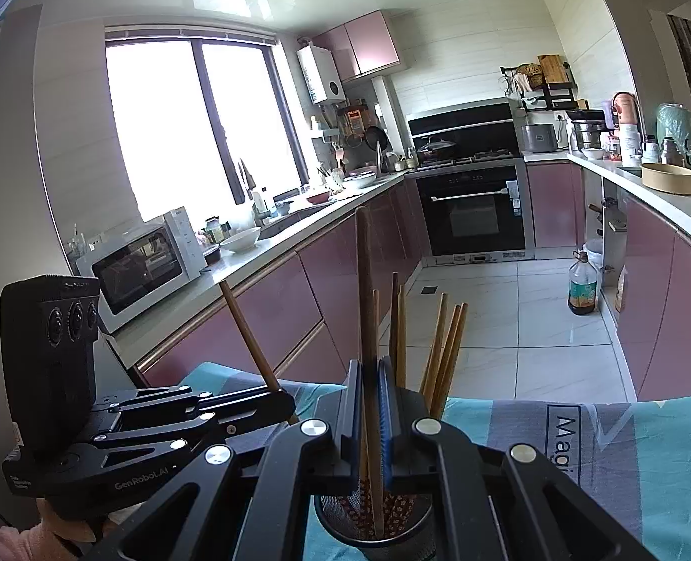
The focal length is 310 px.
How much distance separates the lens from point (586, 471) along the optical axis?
0.171m

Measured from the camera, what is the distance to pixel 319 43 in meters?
2.136

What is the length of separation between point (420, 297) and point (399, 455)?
205.3 centimetres

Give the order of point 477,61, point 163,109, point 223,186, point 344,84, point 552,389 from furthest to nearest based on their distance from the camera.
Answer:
point 344,84
point 477,61
point 223,186
point 163,109
point 552,389

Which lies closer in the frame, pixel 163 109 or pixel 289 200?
pixel 163 109

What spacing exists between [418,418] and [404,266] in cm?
214.5

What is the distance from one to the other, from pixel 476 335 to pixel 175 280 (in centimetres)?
140.1

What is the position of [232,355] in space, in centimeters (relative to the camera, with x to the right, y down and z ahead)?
(-33.8, 21.9, 85.2)

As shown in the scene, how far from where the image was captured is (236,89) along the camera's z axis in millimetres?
1714

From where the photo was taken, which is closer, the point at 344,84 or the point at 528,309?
the point at 528,309

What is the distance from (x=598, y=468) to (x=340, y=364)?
47.23 inches

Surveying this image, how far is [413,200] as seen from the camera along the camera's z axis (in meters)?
2.238

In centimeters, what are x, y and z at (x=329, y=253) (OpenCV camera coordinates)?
(-7.0, -11.6, 132.5)

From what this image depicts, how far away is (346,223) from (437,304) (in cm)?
83.7

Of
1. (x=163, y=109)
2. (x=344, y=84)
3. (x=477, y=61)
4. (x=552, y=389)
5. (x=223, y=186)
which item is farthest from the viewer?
(x=344, y=84)

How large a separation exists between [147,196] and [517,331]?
1975 mm

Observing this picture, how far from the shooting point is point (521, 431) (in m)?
0.242

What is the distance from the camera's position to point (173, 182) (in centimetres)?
136.6

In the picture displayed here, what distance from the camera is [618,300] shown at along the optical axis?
103.0 cm

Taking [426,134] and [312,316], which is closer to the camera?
[312,316]

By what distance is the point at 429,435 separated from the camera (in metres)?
0.070

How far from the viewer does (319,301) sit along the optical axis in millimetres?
1235

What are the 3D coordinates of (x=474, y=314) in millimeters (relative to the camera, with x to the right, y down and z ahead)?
(746, 197, 1662)
